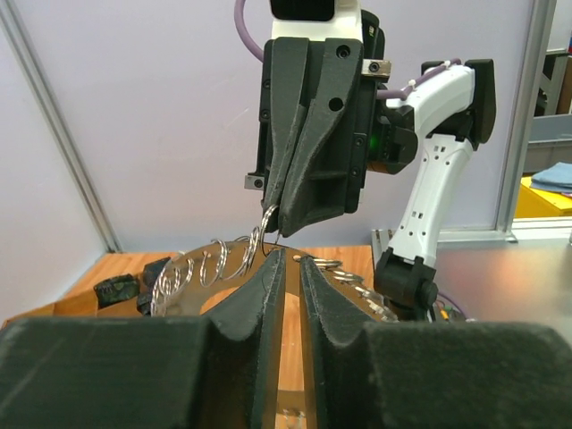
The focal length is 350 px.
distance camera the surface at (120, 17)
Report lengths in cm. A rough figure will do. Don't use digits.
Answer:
seventy centimetres
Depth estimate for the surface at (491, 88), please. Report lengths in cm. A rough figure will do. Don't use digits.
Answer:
forty-seven centimetres
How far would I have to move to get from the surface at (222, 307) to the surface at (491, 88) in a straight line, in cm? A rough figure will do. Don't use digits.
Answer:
fifty-two centimetres
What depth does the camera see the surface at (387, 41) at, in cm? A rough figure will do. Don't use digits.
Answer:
sixty-six centimetres
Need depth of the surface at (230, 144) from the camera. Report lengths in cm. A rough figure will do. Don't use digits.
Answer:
eighty centimetres
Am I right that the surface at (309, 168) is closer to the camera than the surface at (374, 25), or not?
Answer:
yes
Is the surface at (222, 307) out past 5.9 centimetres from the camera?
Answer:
yes
